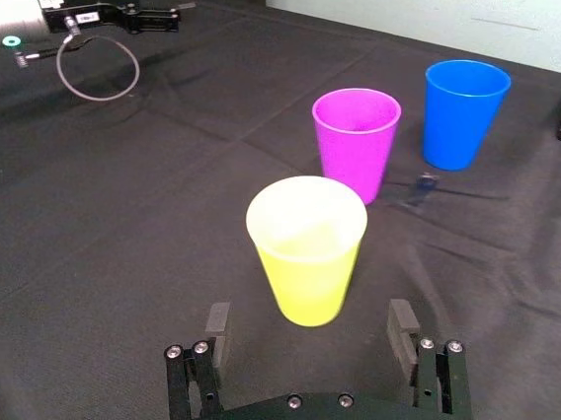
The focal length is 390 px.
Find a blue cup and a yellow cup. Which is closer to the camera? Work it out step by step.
Blue cup: at (462, 124), depth: about 31.3 cm
Yellow cup: at (306, 222), depth: about 23.4 cm
Depths: 23.4 < 31.3
Closer to the camera: yellow cup
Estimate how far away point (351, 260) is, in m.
0.210
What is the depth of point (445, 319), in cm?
24.8
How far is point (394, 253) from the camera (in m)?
0.289
